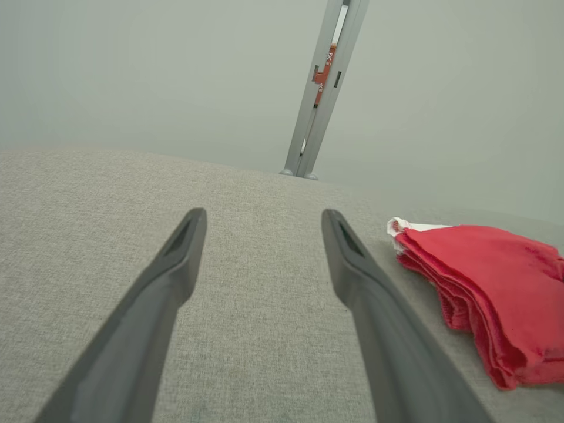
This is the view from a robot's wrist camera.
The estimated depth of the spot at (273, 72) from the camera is 0.640 metres.
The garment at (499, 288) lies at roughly 0.240 metres from the camera.
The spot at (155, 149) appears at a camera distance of 0.703 metres.
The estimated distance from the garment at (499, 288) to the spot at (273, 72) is 0.582 metres.
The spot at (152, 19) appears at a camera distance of 0.553 metres.
